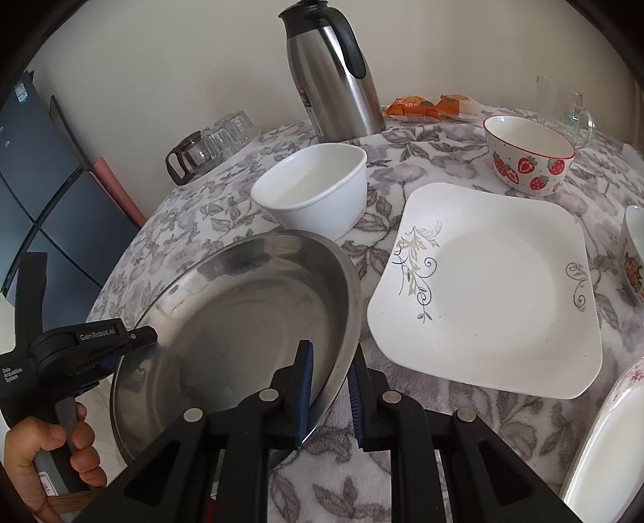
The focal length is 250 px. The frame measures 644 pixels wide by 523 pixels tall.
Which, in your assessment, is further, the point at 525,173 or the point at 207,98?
the point at 207,98

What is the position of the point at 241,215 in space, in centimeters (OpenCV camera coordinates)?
(-12.3, -9.8, 33.3)

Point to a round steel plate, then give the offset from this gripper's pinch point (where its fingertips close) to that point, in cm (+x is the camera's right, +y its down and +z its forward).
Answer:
(242, 322), offset (-7.3, -0.4, 7.1)

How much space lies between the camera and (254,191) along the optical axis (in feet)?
0.750

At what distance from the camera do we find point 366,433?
0.066 metres

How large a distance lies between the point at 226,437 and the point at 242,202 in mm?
337

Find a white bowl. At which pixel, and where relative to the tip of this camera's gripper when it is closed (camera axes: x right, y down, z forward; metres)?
(314,187), offset (-0.016, -0.152, 0.152)

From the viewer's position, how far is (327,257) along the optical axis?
172mm

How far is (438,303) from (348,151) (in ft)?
0.560

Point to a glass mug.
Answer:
[564, 109]

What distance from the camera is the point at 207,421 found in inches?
2.59

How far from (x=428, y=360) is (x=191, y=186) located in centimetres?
62.7

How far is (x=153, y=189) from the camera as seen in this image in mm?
982

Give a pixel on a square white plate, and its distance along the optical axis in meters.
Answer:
(495, 290), 0.151 meters

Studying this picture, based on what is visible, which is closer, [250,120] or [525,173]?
[525,173]

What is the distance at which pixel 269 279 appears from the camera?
0.217 metres

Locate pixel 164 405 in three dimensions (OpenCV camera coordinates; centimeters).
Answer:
(-14.6, 11.0, 16.8)

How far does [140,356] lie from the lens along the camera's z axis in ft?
0.617

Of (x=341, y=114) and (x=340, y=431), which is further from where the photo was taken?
(x=341, y=114)

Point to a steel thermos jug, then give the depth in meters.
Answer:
(330, 73), 0.268 meters

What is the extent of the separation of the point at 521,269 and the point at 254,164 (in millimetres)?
480

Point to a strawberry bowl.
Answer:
(527,155)

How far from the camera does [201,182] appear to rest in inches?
19.90
